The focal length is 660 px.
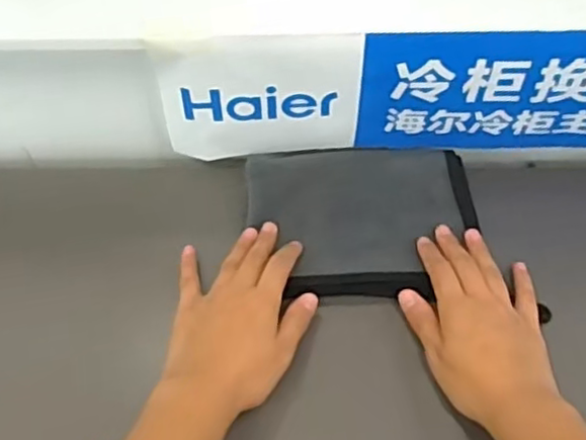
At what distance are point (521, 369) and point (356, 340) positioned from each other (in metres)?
0.117

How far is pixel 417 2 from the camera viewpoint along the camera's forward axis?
552 millimetres

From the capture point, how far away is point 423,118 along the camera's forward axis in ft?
1.865

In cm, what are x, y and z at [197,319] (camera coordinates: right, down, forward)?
(-7.0, 6.9, 49.6)

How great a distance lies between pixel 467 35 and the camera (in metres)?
0.489

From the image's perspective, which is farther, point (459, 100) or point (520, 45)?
point (459, 100)

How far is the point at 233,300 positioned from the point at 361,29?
0.736ft

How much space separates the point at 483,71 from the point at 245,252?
23.8 cm

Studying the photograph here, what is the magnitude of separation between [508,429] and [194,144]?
329 millimetres

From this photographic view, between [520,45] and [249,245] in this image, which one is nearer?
[520,45]

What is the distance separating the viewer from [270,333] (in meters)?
0.482

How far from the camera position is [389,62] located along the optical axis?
0.508m

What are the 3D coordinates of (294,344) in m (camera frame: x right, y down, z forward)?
(0.000, 0.087, 0.502)

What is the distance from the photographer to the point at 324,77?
0.529m

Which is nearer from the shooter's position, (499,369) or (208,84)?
(499,369)

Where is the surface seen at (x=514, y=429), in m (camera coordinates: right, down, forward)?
(0.134, 0.124, 0.436)

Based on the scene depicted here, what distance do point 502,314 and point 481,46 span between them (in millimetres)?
198

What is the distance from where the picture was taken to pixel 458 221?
1.894 ft

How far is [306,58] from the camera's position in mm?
511

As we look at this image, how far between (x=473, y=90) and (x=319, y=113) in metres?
0.128

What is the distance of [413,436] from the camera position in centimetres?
47.8
